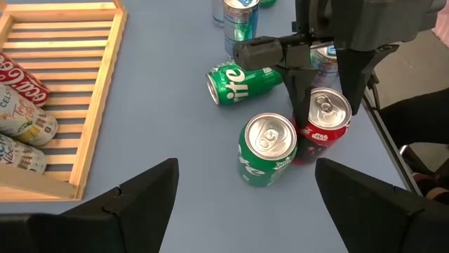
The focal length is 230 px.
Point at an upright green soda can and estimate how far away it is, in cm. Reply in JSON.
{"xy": [266, 152], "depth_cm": 24.1}
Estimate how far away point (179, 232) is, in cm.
31.7
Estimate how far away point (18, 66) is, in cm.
33.3
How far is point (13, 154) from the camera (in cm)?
29.5
